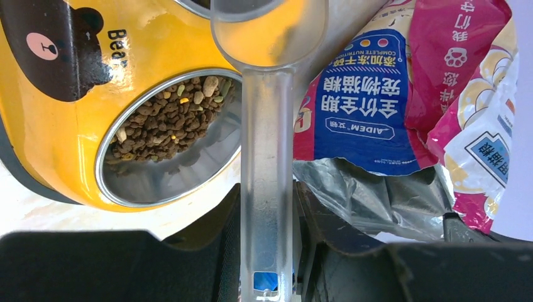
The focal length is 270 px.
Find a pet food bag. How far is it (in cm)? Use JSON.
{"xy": [408, 107], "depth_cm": 29.2}
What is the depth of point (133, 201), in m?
0.22
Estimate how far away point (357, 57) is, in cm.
31.5
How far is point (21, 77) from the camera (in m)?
0.13
